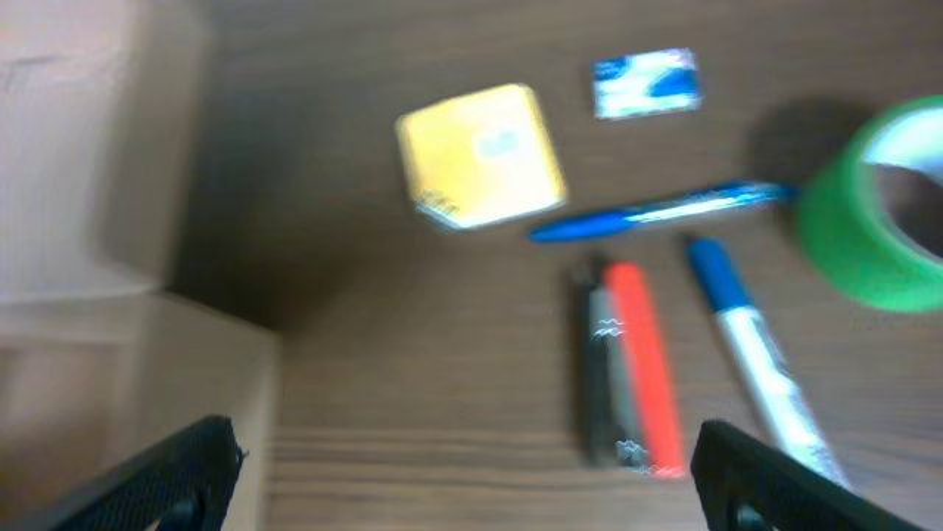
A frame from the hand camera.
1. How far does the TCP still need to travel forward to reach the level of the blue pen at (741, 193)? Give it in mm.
181 millimeters
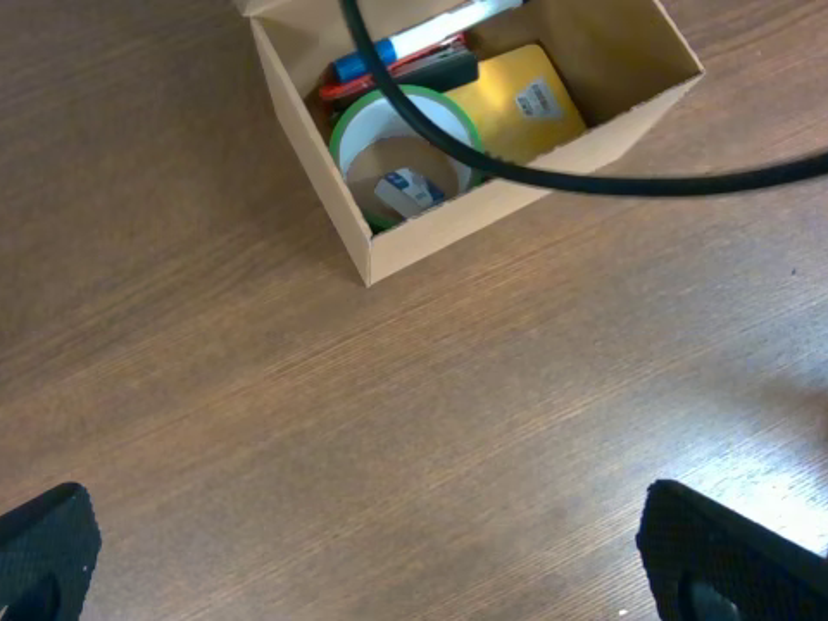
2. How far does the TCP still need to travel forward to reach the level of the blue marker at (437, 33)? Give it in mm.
323 millimeters
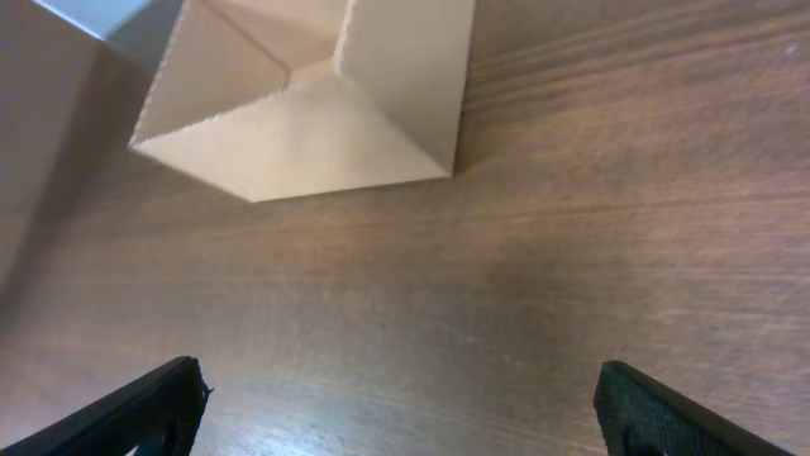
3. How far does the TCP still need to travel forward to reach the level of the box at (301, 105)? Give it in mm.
120 millimeters
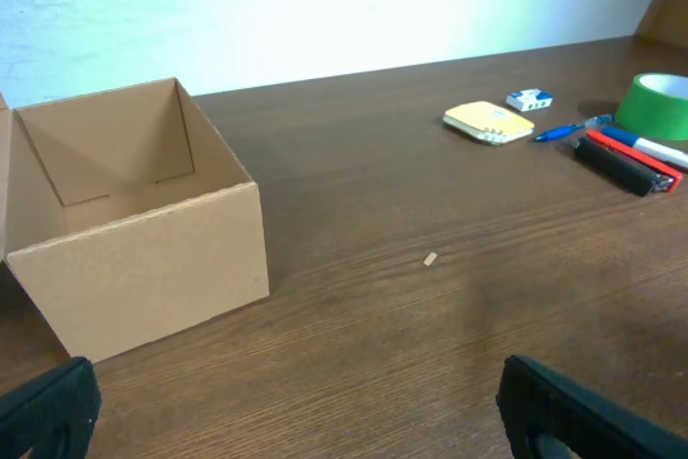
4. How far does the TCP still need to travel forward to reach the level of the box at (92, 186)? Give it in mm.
296 millimeters
